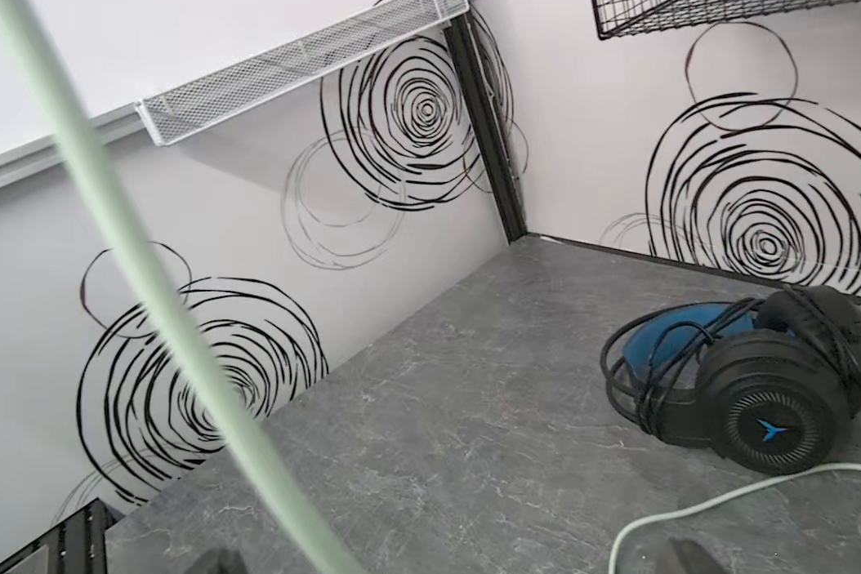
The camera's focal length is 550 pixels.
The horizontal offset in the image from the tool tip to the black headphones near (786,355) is 24.2 centimetres right.
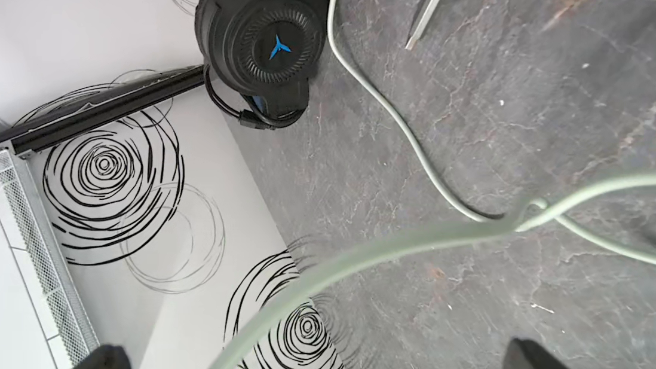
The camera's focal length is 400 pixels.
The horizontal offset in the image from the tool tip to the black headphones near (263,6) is 3.2 centimetres left.
